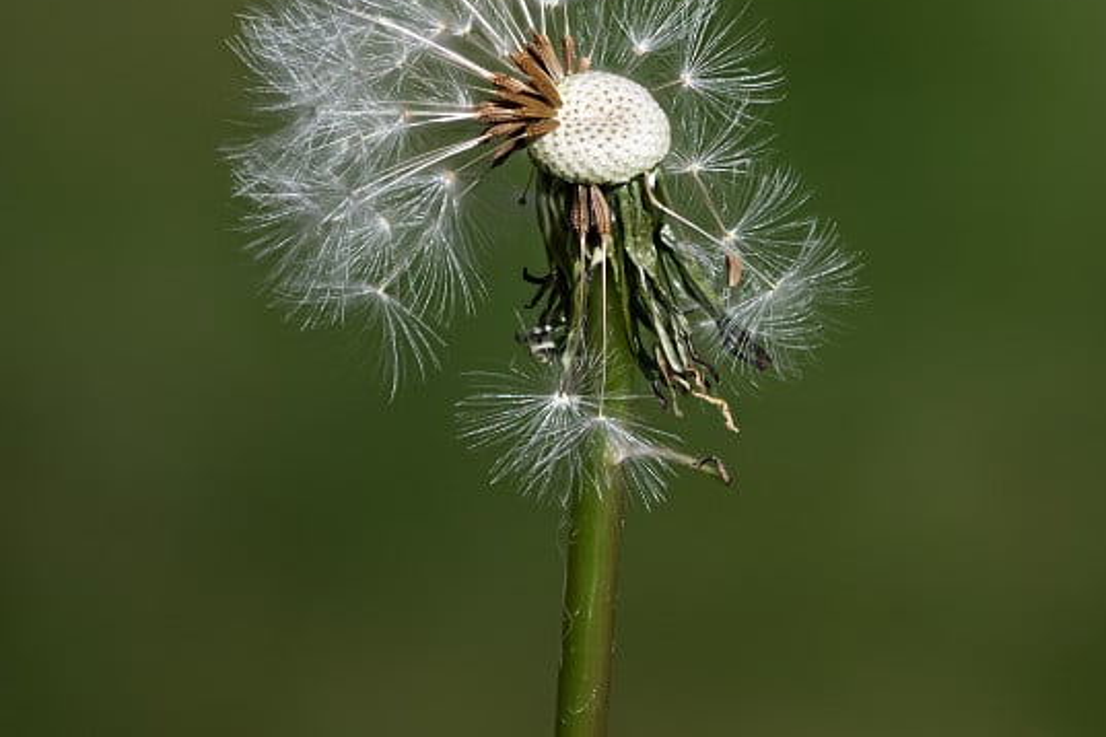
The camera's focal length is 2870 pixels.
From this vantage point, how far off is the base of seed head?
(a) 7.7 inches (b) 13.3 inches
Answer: a
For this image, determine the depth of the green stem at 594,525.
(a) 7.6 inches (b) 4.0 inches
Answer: a
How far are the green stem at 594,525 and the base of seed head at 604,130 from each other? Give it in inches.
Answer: 1.1 inches
